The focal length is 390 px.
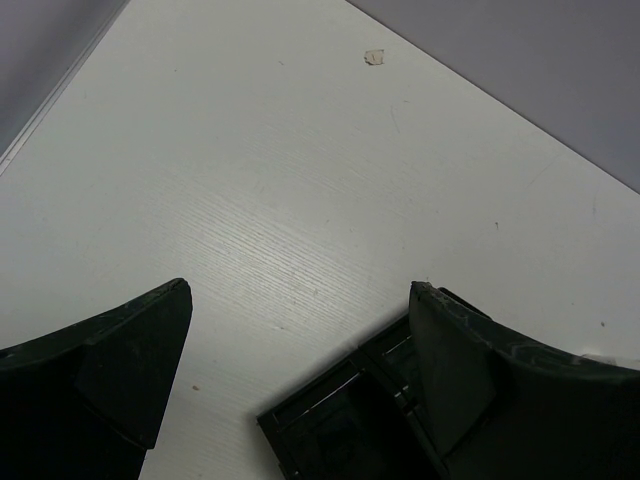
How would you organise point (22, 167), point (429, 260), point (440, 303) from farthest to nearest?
point (429, 260)
point (22, 167)
point (440, 303)

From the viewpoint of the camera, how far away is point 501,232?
506mm

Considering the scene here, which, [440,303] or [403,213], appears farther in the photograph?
[403,213]

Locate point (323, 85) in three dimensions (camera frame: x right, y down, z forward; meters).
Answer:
(0.013, -0.190, 0.471)

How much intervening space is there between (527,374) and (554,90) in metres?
0.550

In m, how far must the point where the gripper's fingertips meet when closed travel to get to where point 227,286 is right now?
0.268

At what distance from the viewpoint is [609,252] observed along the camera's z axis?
55.1 centimetres

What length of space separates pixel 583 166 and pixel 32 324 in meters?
0.706

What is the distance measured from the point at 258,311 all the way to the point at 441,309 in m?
0.314

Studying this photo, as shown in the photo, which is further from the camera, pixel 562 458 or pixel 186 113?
pixel 186 113

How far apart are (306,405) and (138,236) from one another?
23.1cm

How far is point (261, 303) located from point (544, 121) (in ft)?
1.517

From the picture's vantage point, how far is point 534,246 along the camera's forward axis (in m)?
0.517

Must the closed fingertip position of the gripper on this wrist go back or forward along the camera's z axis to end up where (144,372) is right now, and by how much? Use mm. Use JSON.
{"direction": "back", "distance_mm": 41}

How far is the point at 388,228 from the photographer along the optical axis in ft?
1.520

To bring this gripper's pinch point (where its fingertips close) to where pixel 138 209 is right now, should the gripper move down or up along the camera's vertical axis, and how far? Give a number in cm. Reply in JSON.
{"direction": "up", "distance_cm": 5.1}

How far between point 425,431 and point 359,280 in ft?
0.540

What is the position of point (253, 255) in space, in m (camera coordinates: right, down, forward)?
(-0.062, 0.012, 0.416)

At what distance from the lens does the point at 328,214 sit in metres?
0.446

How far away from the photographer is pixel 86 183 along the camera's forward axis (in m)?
0.383

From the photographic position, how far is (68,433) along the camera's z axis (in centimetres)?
7.6

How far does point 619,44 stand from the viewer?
41.5 cm

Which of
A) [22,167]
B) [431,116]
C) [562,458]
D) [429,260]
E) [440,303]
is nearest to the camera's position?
[562,458]

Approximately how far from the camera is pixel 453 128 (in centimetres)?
51.2

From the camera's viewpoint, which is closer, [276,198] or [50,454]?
[50,454]

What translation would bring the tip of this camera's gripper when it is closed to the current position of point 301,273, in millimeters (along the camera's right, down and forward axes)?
(-6, 15, 277)

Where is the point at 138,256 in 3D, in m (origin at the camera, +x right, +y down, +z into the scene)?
(-0.171, 0.013, 0.385)
